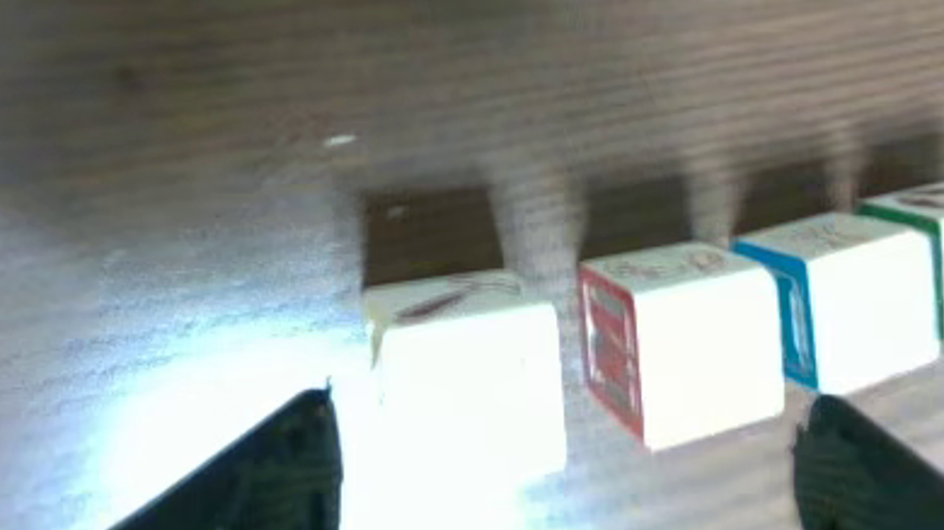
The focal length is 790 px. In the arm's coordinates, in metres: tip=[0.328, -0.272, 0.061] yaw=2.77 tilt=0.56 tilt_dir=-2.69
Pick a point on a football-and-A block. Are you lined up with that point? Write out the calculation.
Football-and-A block: pixel (463, 332)
Where the gripper would land: (473, 347)
Error right in the picture ≈ -0.002 m
Error up in the picture ≈ 0.002 m
Picture right, in the arm's axes = (cos(yaw), sin(yaw)) = (cos(2.77), sin(2.77)) = (-0.932, 0.363)
Picture up, in the arm's axes = (-sin(yaw), cos(yaw)) = (-0.363, -0.932)
Move = error right × picture right + error up × picture up = -0.002 × (-0.932, 0.363) + 0.002 × (-0.363, -0.932) = (0.001, -0.003) m
New position = tip + move = (0.328, -0.272) + (0.001, -0.003) = (0.329, -0.275) m
Length of the move = √(0.001² + (-0.003)²) = 0.003 m
Lined up (within 0.02 m)? 0.003 < 0.02, so yes
